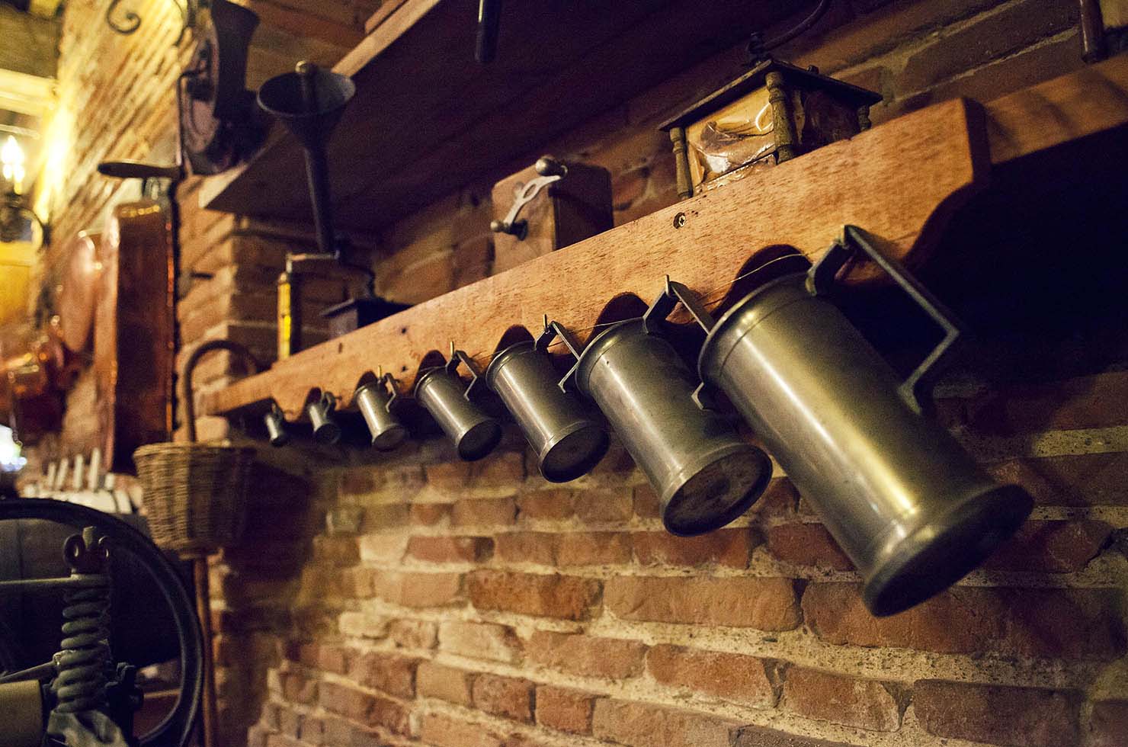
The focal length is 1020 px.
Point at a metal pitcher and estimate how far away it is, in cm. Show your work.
Position in the image: (859, 429)
Endpoints: (757, 290), (963, 575)
Span in the image = √((963 − 757)² + (575 − 290)²) = 352 px
Actual span ≈ 20.4 cm
Distance from the camera = focal length × actual span / span in the image = 1020 × 20.4 / 352 = 59.1 cm
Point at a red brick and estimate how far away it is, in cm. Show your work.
Position in the image: (705, 601)
Endpoints: (604, 597), (798, 606)
Span in the image = √((798 − 604)² + (606 − 597)²) = 194 px
Actual span ≈ 18.0 cm
Distance from the camera = focal length × actual span / span in the image = 1020 × 18.0 / 194 = 94.6 cm
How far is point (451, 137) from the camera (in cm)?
121.5
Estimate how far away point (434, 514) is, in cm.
129.5
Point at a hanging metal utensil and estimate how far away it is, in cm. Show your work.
Position in the image: (669, 427)
Endpoints: (556, 323), (739, 514)
Span in the image = √((739 − 556)² + (514 − 323)²) = 265 px
Actual span ≈ 18.1 cm
Distance from the camera = focal length × actual span / span in the image = 1020 × 18.1 / 265 = 69.7 cm
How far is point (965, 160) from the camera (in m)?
0.591
